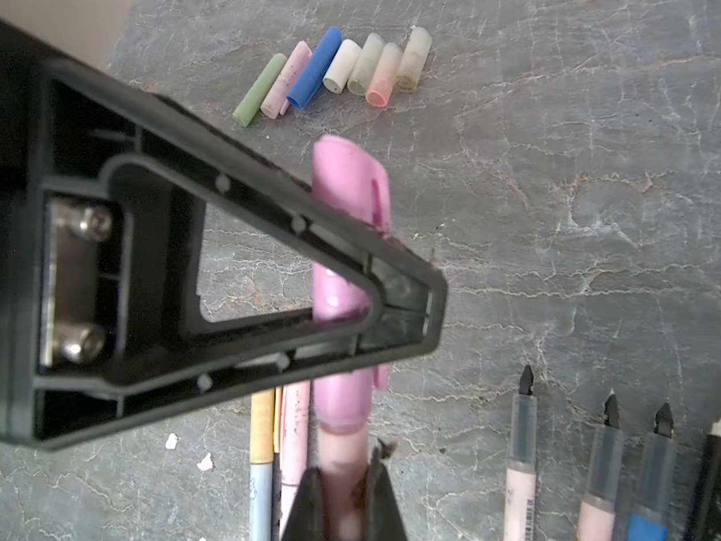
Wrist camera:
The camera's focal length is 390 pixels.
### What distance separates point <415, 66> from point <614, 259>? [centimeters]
15.6 centimeters

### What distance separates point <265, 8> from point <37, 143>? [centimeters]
33.2 centimeters

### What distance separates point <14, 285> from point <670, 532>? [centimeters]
22.8 centimeters

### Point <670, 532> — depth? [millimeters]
163 millimeters

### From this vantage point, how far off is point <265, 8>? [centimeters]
33.2 centimeters

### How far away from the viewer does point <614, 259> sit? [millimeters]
196 millimeters

